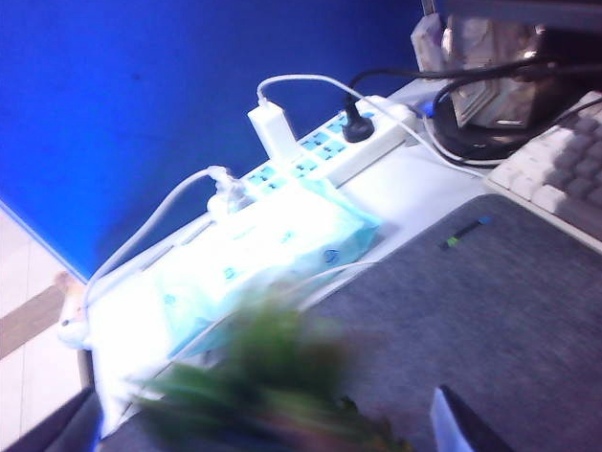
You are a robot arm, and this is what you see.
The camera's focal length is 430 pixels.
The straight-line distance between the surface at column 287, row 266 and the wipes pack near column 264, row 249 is 3 cm.
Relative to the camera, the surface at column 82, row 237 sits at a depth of 54 cm.
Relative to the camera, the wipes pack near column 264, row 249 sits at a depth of 42 cm.
